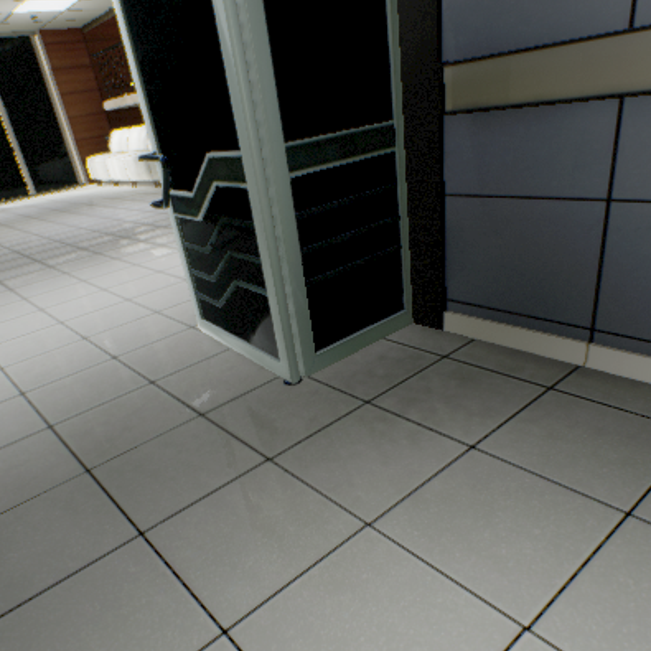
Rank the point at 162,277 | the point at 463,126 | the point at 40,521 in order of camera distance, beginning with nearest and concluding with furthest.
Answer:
the point at 40,521 < the point at 463,126 < the point at 162,277

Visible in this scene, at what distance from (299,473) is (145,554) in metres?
0.55

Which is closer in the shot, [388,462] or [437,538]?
[437,538]

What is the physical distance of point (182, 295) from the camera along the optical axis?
387cm

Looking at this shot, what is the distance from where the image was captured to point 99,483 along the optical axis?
1835mm

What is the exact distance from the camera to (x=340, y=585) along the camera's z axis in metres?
1.29

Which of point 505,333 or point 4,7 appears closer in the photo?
point 505,333

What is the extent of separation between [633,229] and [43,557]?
223 cm

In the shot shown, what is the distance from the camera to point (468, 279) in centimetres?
251

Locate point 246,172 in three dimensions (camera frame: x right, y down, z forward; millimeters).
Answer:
(-301, -555, 2071)

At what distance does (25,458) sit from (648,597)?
7.10 ft

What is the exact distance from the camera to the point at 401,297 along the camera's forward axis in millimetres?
2781

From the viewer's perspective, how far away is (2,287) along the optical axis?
488 cm

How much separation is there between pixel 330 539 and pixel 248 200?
1.36 meters

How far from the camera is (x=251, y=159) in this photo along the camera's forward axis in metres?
2.01

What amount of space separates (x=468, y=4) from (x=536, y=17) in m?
0.28

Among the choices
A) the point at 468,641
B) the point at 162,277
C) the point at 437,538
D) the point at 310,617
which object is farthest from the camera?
the point at 162,277

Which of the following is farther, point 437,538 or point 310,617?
point 437,538

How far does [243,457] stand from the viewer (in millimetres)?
1880

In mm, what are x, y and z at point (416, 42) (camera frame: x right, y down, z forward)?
(359, -1116, 2327)

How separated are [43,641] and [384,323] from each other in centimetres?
196

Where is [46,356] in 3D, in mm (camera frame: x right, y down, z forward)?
(-1662, 203, 3092)

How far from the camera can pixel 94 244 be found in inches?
244
